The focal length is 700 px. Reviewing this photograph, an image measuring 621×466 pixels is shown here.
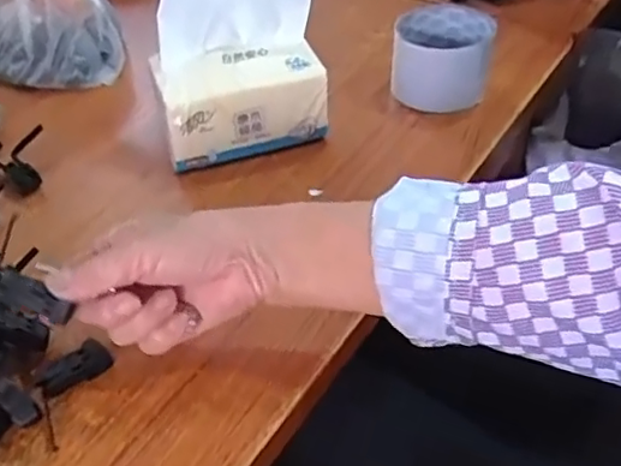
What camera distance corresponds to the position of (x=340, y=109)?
63.7cm

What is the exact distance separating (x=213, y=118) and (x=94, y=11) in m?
0.21

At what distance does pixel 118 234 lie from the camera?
40.4cm

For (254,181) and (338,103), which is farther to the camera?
(338,103)

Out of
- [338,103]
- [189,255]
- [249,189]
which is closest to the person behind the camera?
[189,255]

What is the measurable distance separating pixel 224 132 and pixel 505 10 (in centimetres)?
35.5

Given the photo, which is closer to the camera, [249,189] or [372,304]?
[372,304]

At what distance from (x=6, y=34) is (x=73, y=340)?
0.40 metres

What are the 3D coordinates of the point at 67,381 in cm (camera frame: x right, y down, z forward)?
(-15.0, 9.2, 42.1)

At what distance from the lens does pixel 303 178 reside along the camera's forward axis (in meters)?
0.57

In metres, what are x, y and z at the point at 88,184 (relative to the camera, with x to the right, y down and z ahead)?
(-0.187, -0.041, 0.578)

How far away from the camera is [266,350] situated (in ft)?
1.46

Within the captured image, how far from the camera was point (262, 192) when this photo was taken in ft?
1.85

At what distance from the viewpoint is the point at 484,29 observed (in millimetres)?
630

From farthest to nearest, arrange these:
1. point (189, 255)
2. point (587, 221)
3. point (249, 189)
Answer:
point (249, 189)
point (189, 255)
point (587, 221)

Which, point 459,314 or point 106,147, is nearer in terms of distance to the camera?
point 459,314

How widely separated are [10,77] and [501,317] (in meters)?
0.54

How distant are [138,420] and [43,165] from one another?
10.59 inches

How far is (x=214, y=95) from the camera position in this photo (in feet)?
1.77

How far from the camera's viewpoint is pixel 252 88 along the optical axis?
547 millimetres

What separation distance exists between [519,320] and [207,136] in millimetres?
296

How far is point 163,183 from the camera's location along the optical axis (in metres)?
0.57

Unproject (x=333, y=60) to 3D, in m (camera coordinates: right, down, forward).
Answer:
(0.022, -0.169, 0.695)
